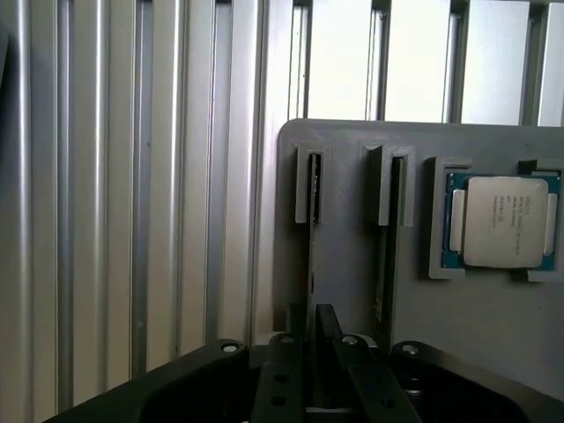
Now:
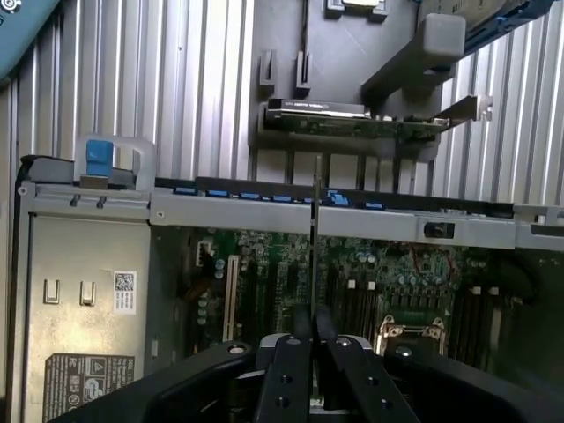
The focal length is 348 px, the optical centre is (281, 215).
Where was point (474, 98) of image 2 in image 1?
out of view
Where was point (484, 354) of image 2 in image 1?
out of view
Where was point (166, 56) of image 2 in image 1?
[109, 360]
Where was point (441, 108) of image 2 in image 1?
out of view
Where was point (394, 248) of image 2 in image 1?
out of view
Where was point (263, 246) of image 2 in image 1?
out of view
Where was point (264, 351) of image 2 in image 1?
on the gripper
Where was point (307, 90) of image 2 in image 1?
out of view
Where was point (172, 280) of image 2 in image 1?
out of view
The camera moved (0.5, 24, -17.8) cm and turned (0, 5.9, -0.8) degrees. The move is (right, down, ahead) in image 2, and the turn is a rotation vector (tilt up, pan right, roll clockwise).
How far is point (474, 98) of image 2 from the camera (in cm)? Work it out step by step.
In image 1: out of view, so can't triangulate
Estimated depth ≈ 25.9 cm
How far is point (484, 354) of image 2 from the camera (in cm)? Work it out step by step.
In image 1: out of view, so can't triangulate
Estimated depth ≈ 38.6 cm
